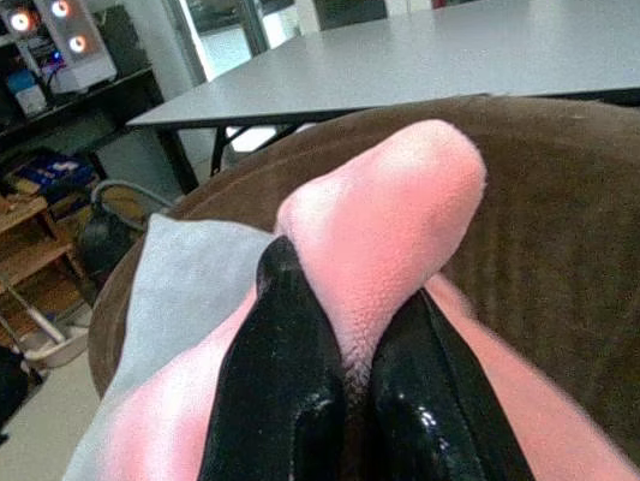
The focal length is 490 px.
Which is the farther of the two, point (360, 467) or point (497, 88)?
point (497, 88)

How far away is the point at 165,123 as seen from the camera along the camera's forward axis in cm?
101.3

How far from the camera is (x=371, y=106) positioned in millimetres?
713

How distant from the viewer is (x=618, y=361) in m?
0.436

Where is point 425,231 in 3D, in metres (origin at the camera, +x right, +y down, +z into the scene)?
(0.015, -0.001, 0.069)

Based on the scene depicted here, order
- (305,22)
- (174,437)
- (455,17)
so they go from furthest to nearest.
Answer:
1. (305,22)
2. (455,17)
3. (174,437)

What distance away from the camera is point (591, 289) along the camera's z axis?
1.489 ft

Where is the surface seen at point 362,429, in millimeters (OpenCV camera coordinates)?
(6, 26, 67)

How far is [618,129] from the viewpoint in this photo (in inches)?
18.61

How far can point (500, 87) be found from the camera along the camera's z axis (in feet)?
2.061

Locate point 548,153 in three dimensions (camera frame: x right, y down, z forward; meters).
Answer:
(0.228, -0.087, 0.493)

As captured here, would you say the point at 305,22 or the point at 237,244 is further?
the point at 305,22

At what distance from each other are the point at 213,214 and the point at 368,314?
642 millimetres

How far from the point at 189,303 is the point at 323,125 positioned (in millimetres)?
319

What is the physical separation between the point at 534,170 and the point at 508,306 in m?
0.140

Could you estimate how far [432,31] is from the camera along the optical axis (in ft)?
3.317

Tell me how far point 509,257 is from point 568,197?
8.0cm

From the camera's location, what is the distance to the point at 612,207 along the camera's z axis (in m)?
0.445

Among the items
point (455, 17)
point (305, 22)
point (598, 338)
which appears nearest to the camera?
point (598, 338)

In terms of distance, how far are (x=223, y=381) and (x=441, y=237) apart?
3.6 centimetres

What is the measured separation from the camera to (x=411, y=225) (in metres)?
0.068

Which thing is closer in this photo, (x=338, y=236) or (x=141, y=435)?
(x=338, y=236)

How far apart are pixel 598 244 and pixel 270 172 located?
16.24 inches
